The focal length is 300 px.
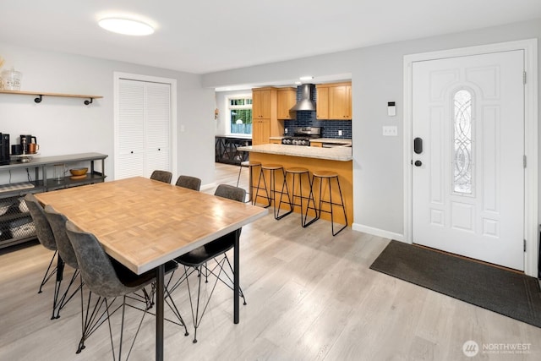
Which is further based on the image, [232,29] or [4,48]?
[4,48]

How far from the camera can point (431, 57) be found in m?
3.09

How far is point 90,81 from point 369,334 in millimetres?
4514

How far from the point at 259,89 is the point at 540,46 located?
634 centimetres

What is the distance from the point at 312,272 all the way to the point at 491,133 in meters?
2.12

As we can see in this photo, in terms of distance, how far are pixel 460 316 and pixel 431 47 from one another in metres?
2.52

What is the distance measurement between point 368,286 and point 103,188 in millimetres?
2569

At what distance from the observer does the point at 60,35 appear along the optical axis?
10.3 feet

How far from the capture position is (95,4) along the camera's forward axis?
233 centimetres

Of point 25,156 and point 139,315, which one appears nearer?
point 139,315

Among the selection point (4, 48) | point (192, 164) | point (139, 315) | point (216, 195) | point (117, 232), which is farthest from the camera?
point (192, 164)

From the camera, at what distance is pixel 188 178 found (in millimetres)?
2980

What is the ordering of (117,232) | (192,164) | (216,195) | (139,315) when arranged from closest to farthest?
1. (117,232)
2. (139,315)
3. (216,195)
4. (192,164)

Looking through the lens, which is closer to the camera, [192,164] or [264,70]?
[264,70]

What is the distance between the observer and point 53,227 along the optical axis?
1853 millimetres

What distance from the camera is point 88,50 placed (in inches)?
149

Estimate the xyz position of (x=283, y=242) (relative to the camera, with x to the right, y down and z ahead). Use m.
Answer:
(0.15, 0.72, 3.54)

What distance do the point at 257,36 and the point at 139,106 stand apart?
2622 mm

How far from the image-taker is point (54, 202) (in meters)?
2.33

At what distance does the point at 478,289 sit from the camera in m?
2.51

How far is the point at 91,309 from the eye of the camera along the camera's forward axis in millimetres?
2262

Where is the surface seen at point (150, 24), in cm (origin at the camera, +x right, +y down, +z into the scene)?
(-111, -144, 279)

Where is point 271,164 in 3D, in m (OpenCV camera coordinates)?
(0.02, -0.25, 4.75)
